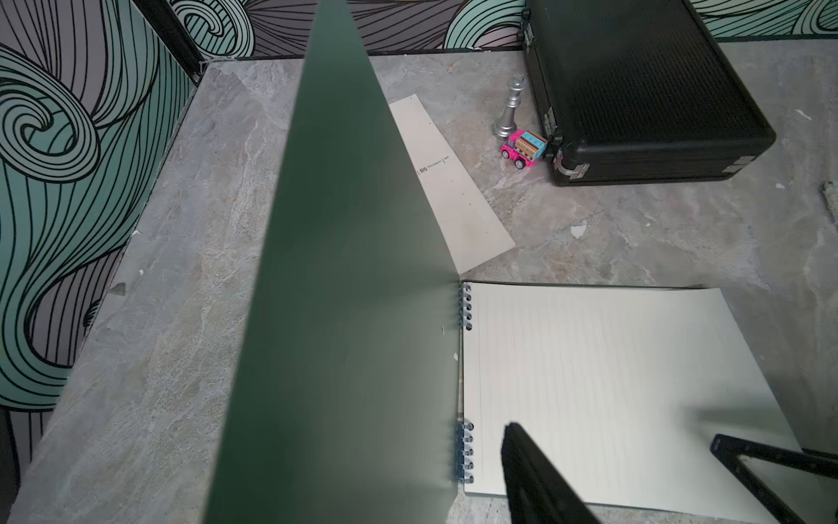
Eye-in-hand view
### To bring the lined page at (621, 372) to the middle of the view, should the image content be dragged left or right?
A. right
B. left
B

### If the lined page gets towed away from the middle of the image, which side goes first, left or right?
A. left
B. right
B

### If you scatter-plot the objects' pixel coordinates on matplotlib's default y-up axes without inverting them, which of the lined page or the pink toy car is plotted higher?
A. the pink toy car
B. the lined page
B

### Measuring the gap starting at the pink toy car and ending at the gripper, which direction would the ruler point, from the camera's view, right or left?
A. right
B. left
B

